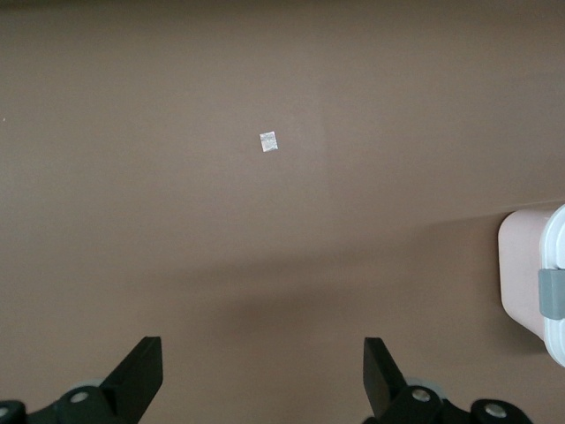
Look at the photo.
<question>Quick check: fingertips to the grey clip located at (552, 278), along the approach axis, how far?</question>
<answer>27.2 cm</answer>
<question>Which side would I find the grey clip located at (552, 278) on relative to my fingers, left or right?</question>
<answer>Right</answer>
